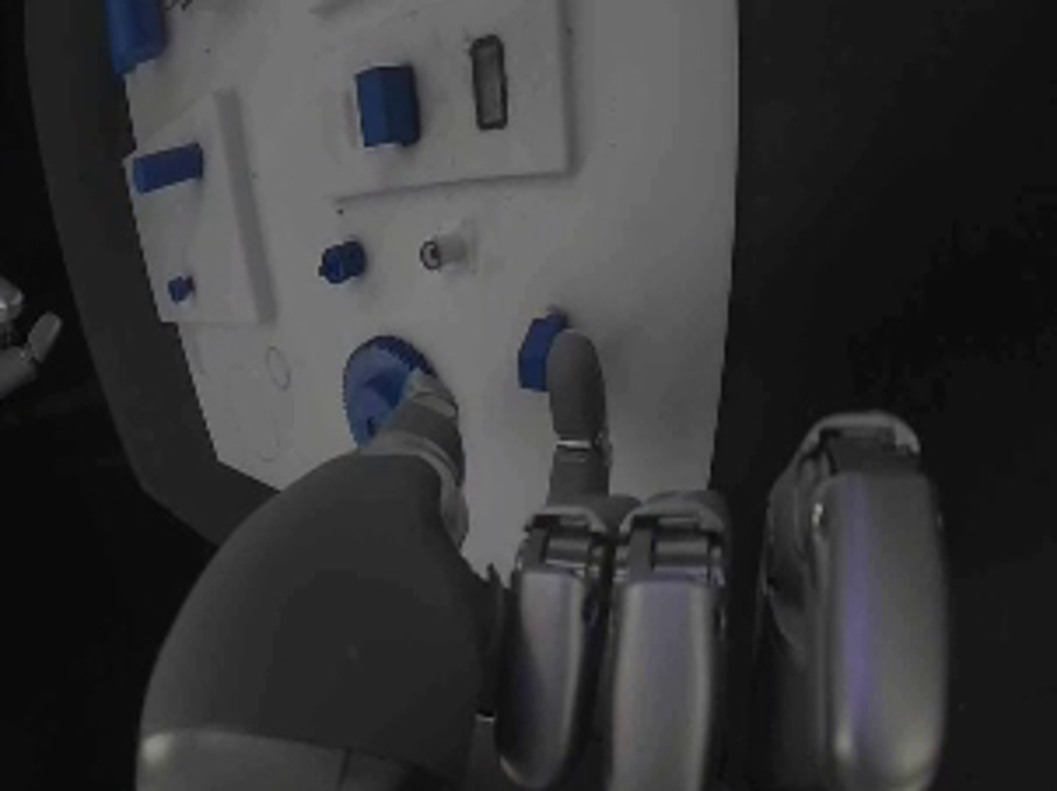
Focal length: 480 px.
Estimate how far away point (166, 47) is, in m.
0.22
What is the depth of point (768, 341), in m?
0.14
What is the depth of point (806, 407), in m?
0.14
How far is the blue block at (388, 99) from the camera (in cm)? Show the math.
Physical span ~ 2.3 cm
Edge pixels: (388, 68), (388, 145)
Apparent span = 145 - 68 = 77 px
Distance = focal length * physical span / apparent span = 480 * 2.3 / 77 = 14.3 cm
